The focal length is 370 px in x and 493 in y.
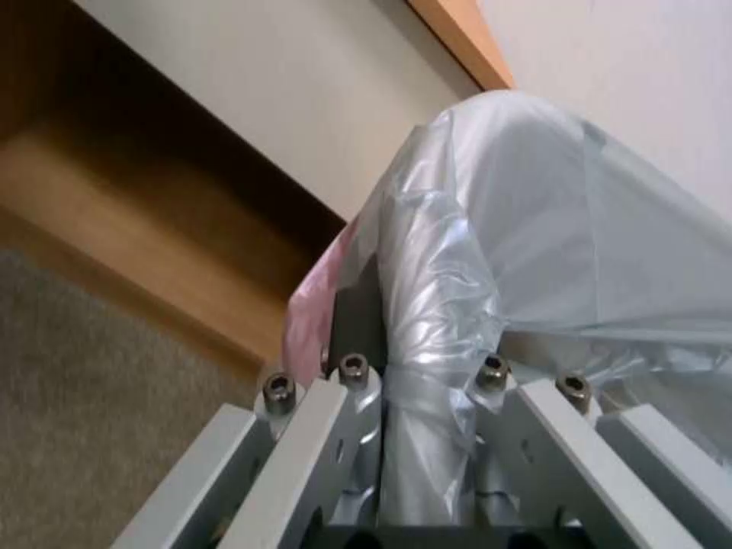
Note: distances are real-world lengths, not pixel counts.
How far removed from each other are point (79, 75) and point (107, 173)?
11.2 centimetres

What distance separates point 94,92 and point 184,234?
19.8cm

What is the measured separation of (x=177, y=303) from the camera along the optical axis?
1.492 ft

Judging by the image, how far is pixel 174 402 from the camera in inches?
17.92

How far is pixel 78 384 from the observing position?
1.325 feet

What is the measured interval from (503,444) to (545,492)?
0.015 m

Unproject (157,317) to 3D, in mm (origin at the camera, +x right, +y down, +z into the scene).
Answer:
(-261, 42, 463)

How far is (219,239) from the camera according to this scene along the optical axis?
1.760 feet

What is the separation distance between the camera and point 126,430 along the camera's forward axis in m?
0.414

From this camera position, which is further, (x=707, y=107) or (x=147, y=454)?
(x=707, y=107)

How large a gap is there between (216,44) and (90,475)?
1.138 ft

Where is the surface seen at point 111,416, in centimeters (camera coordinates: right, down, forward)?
(-28.3, 12.0, 41.0)

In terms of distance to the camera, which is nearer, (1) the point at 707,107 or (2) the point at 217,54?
(2) the point at 217,54

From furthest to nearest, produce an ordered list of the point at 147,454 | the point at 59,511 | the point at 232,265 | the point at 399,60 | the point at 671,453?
the point at 232,265 > the point at 147,454 > the point at 59,511 > the point at 399,60 > the point at 671,453

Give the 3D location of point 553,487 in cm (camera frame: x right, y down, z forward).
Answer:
(3.8, 3.3, 7.5)

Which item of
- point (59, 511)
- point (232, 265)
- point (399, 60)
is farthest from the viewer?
point (232, 265)

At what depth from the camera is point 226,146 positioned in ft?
2.067

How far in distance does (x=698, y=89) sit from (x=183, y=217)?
2.689 ft

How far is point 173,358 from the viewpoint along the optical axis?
47.7cm

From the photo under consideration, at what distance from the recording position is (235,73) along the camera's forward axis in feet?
0.949

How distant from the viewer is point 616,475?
0.215 feet

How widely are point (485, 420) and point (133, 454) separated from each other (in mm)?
443

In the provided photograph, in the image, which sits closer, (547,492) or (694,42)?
(547,492)
